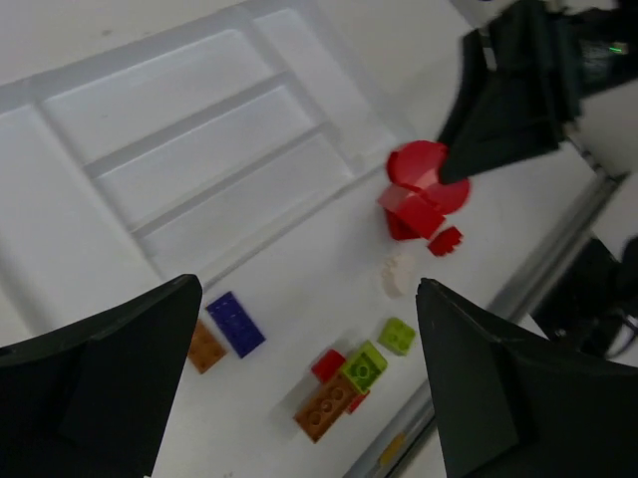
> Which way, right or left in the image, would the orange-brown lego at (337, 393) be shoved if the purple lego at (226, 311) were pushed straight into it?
Right.
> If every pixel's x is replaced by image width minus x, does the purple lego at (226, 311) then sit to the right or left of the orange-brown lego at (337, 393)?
Right.
